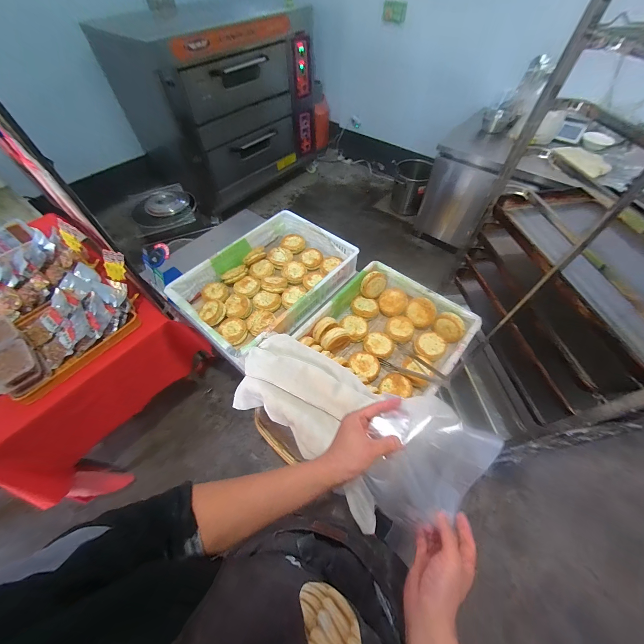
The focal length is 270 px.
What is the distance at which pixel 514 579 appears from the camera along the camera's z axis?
45.91 inches

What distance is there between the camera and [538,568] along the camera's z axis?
126.7 centimetres

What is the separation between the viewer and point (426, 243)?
2274mm

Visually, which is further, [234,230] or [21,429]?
[234,230]

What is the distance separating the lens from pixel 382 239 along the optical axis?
2.120 meters

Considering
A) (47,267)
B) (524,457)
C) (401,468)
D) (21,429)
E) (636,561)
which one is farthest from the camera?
(636,561)

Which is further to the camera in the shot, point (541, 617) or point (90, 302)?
point (541, 617)

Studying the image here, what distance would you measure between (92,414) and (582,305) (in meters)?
1.588

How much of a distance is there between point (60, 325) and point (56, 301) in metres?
0.108

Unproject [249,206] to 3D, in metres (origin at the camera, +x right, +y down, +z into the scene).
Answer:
(-0.714, -1.132, 2.660)

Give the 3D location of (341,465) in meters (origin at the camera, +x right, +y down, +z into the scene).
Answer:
(0.029, 0.211, 0.398)

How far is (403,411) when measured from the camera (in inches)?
18.13

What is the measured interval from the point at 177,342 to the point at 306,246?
0.710m

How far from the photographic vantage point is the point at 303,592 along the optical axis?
0.976 feet

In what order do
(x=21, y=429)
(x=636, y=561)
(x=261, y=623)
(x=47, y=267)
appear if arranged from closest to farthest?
(x=261, y=623), (x=21, y=429), (x=47, y=267), (x=636, y=561)

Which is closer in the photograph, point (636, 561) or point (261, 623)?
point (261, 623)

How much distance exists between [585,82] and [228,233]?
2472 millimetres

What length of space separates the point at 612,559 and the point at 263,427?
2.137 meters

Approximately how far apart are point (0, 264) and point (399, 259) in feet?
7.449

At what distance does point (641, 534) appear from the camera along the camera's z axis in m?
1.481

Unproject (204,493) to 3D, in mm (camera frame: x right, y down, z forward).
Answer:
(-167, 244, 384)

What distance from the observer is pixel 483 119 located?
1.877 metres

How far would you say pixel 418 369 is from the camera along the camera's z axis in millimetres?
834
